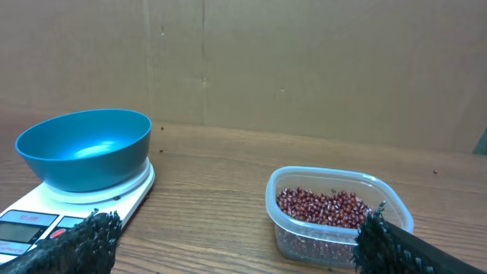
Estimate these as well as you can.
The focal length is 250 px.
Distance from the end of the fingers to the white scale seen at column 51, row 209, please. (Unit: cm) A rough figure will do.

Looks like 34 cm.

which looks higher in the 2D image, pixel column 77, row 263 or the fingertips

The fingertips are higher in the 2D image.

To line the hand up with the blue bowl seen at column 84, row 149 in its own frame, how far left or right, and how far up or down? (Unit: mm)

In the gripper frame, pointing the fingers straight at the blue bowl seen at column 84, row 149 calls for a shift of 265 mm to the left and 120 mm down.

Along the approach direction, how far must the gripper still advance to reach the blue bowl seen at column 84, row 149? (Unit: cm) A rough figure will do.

Approximately 29 cm.

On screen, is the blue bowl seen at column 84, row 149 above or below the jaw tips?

The blue bowl seen at column 84, row 149 appears above the jaw tips in the shot.

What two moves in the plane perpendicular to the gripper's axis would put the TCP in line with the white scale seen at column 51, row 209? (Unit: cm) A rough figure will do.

Move the gripper 25 cm to the left and 15 cm down.

